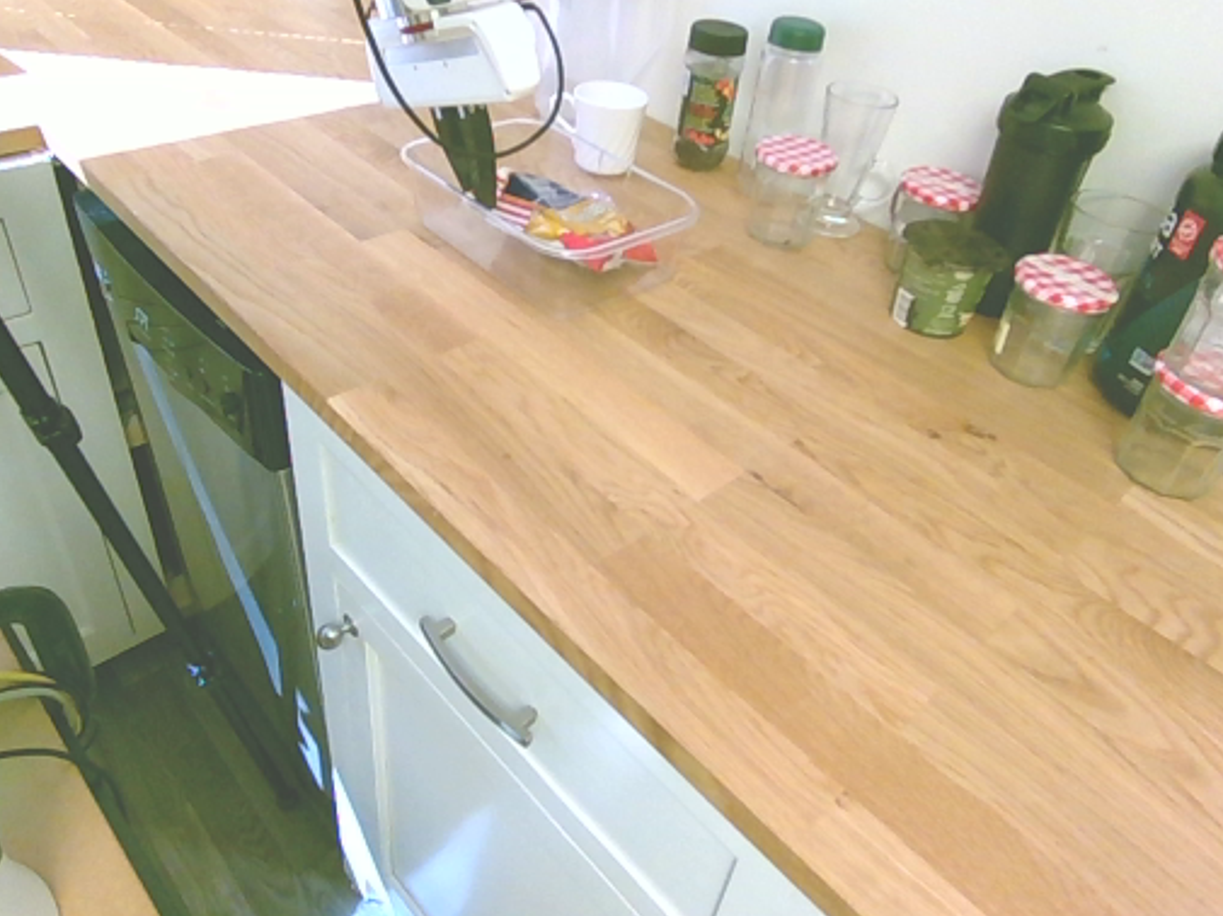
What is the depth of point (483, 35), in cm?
73.2
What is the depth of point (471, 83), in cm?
77.8
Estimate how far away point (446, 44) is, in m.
0.781
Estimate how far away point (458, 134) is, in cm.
83.4
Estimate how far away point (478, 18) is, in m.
0.726
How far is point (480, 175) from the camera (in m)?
0.849
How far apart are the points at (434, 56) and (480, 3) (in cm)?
8.0
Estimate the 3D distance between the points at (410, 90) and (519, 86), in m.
0.140
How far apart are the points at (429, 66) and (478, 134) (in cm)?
6.9
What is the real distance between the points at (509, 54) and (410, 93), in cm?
14.2
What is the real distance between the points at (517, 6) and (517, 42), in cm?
3.0
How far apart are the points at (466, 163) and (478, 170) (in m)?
0.013
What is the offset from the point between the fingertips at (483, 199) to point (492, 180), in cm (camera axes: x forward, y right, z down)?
-1.1, 1.0, -1.5
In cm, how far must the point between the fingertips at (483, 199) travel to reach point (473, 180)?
2.6
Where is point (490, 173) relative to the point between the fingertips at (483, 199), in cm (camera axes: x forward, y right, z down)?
-1.6, 0.9, -2.1
